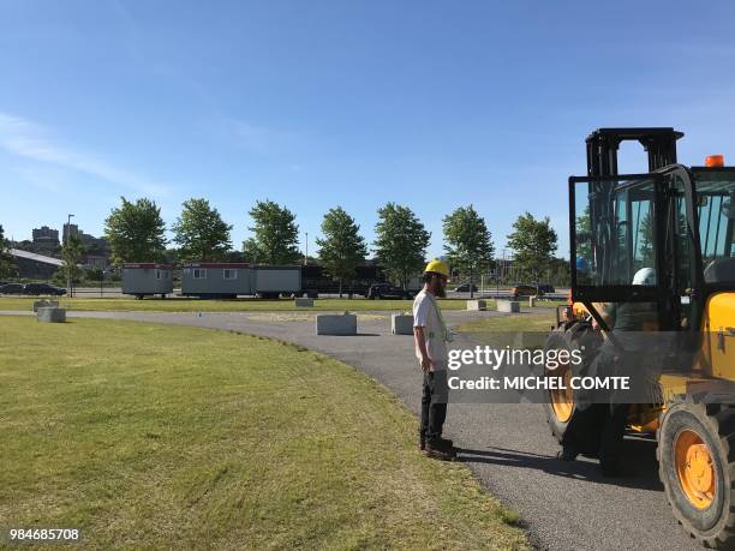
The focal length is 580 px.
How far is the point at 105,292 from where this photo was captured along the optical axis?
68.3 meters

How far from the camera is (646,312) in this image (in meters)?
5.06

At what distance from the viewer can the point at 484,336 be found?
42.6ft

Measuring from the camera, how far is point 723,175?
4.88 meters

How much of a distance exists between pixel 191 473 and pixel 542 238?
51059 mm

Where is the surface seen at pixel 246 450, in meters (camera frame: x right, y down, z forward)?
(-1.25, 1.81, 6.04)

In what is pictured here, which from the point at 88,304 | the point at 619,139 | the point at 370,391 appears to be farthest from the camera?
the point at 88,304

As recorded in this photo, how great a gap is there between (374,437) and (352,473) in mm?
1303

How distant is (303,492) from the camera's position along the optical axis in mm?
4805

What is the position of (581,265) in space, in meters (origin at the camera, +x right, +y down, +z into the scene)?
(1.96, -0.09, 5.34)

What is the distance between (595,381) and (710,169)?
2021 mm

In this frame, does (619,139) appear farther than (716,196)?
Yes

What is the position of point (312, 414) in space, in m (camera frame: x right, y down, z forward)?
(-0.72, 1.84, 7.70)

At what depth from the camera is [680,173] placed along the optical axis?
478cm

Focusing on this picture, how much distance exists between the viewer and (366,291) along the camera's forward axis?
59438 millimetres

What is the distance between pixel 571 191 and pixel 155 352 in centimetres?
1159

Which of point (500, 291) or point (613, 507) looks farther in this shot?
point (500, 291)

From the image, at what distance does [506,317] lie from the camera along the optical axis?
90.5 ft

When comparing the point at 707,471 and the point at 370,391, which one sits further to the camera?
the point at 370,391

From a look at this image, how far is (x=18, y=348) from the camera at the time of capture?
14.5m

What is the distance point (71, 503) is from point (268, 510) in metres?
1.58

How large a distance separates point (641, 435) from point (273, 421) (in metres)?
4.30

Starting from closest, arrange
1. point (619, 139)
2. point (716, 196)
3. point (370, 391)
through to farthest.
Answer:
point (716, 196) → point (619, 139) → point (370, 391)
